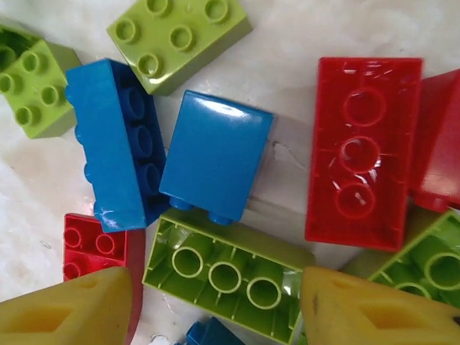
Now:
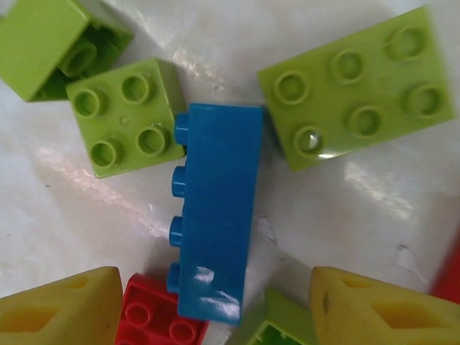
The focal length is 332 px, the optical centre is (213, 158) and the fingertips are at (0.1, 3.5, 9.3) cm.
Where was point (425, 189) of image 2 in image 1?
[275, 89]
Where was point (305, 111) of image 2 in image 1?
[141, 44]
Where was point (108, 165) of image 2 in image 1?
[28, 122]
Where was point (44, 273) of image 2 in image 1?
[23, 239]
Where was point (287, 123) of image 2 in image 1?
[131, 57]
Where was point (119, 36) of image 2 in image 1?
[28, 38]
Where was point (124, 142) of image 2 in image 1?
[37, 105]
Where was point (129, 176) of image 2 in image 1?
[63, 142]
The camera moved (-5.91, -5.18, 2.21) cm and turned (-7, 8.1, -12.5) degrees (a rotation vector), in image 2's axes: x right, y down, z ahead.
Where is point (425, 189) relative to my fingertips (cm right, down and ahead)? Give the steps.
In image 1: (275, 89)
Lens distortion: small
Corrected for the turn = (275, 89) rotated by (7, -8.1, 12.5) degrees = (247, 58)
Parallax in x = 247 − 425 = -178 px
Pixels from centre = 247 − 213 = 34 px
Depth = (focal length × move right − pixels from centre × move ahead) ÷ parallax = (332 × (-5.91) − 34 × 2.21) ÷ (-178) = (-1962.12 − 75.14) ÷ (-178) = -2037.26 ÷ (-178) = 11.4 cm
Right of the camera = (x − centre x) × depth ÷ focal length = (425 − 213) × 11.4 ÷ 332 = 7.3 cm
Down from the camera = (y − centre y) × depth ÷ focal length = (189 − 158) × 11.4 ÷ 332 = 1.1 cm
From the fingertips = (right, down, depth) − fingertips = (7.3, 1.1, 11.4) − (0.1, 3.5, 9.3) = (7.2, -2.4, 2.1) cm
If I closed now, would that point be between the fingertips? no
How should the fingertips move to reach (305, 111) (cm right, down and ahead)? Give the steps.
In image 1: (141, 44)
Lens distortion: small
Corrected for the turn = (141, 44) rotated by (7, -8.1, 12.5) degrees = (119, -29)
Parallax in x = 119 − 305 = -186 px
Pixels from centre = 119 − 213 = -94 px
Depth = (focal length × move right − pixels from centre × move ahead) ÷ parallax = (332 × (-5.91) − (-94) × 2.21) ÷ (-186) = (-1962.12 − (-207.74)) ÷ (-186) = -1754.38 ÷ (-186) = 9.4 cm
Right of the camera = (x − centre x) × depth ÷ focal length = (305 − 213) × 9.4 ÷ 332 = 2.6 cm
Down from the camera = (y − centre y) × depth ÷ focal length = (111 − 158) × 9.4 ÷ 332 = -1.3 cm
From the fingertips = (right, down, depth) − fingertips = (2.6, -1.3, 9.4) − (0.1, 3.5, 9.3) = (2.5, -4.8, 0.1) cm
If I closed now, would that point be between the fingertips? no
